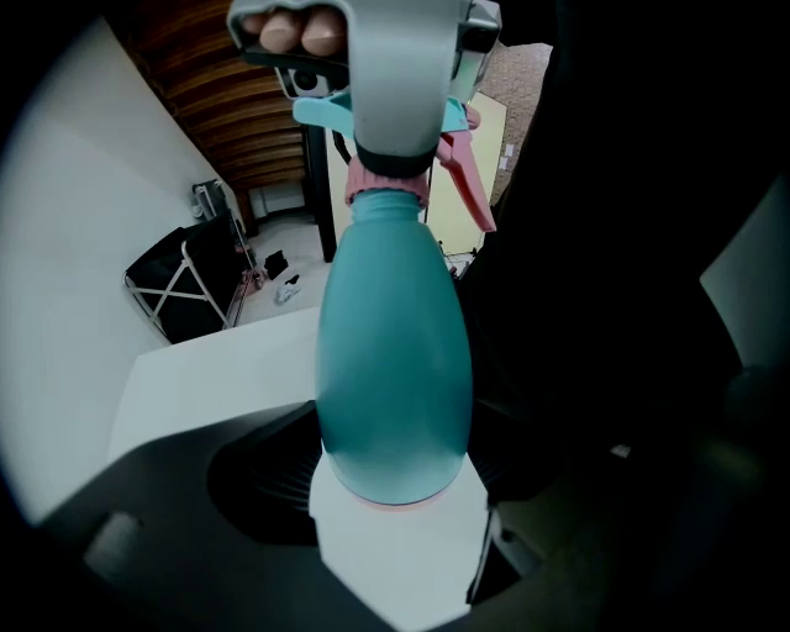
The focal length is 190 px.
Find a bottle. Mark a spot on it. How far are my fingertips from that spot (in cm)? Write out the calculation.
Where the fingertips would meet: pixel (406, 395), depth: about 11.0 cm
Bottle: pixel (393, 367), depth: about 5.2 cm
Ahead = object depth - fingertip depth = 5.2 - 11.0 = -5.8 cm
Right of the fingertips: about -0.8 cm
Down from the fingertips: about -3.7 cm
Straight-line distance = sqrt(ahead^2 + right^2 + down^2) = sqrt((-5.8)^2 + (-0.8)^2 + (-3.7)^2) = 6.9 cm
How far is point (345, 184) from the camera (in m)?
1.279
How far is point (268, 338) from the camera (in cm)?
27.9
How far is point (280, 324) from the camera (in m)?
0.306
